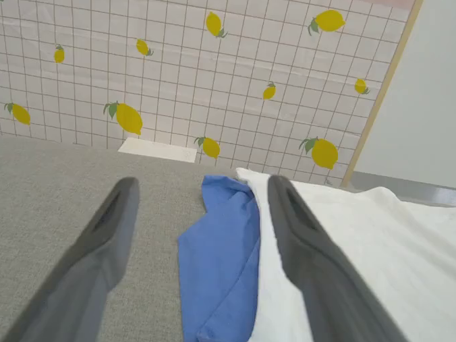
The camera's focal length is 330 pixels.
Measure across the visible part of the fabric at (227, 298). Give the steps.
Physical size ≈ 6.2 cm
Edge pixels: (181, 303), (256, 295)
Apparent size = √((256 - 181)² + (303 - 295)²) = 75 px
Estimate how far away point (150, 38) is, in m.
0.88
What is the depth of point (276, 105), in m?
0.93
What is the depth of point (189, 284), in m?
0.28
